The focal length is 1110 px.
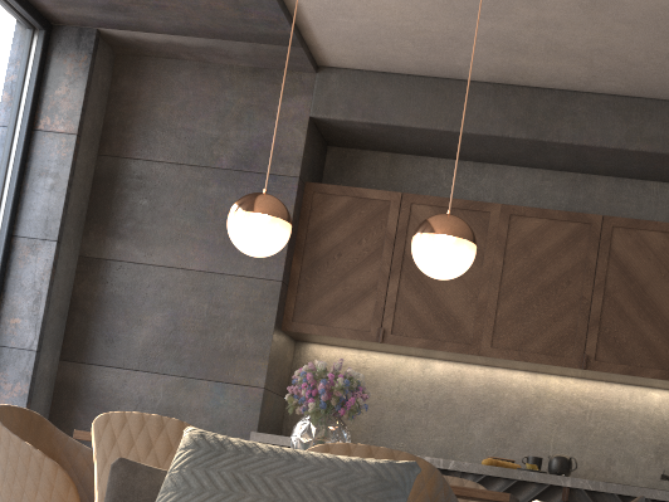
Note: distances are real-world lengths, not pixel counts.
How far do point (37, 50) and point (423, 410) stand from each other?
114 inches

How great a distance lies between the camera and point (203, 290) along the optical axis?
6.30 meters

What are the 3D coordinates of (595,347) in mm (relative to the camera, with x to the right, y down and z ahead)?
(1411, 516, 5914)

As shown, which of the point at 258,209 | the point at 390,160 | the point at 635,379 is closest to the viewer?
the point at 258,209

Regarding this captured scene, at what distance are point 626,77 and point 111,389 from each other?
3263mm

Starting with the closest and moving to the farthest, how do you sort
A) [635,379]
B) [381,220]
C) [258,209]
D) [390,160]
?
[258,209] < [635,379] < [381,220] < [390,160]

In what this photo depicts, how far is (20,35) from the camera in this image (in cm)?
626

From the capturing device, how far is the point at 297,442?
3.91 metres

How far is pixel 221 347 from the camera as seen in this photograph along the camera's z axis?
244 inches

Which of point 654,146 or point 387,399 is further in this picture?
point 387,399

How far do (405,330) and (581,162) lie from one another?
1.40m

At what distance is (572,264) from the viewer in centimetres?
606

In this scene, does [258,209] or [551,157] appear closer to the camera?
[258,209]

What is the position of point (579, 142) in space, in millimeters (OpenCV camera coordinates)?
(1330, -588, 6070)

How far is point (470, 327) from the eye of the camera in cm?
608

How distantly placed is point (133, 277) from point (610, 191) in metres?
2.78

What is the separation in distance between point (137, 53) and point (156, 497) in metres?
4.69

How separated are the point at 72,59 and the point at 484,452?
3148mm

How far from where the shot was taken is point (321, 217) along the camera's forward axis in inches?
253

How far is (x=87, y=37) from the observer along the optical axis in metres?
6.44

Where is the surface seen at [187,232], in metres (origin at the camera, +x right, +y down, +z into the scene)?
(-0.82, -0.10, 6.40)

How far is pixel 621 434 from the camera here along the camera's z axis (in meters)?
6.10

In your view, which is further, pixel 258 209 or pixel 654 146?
pixel 654 146
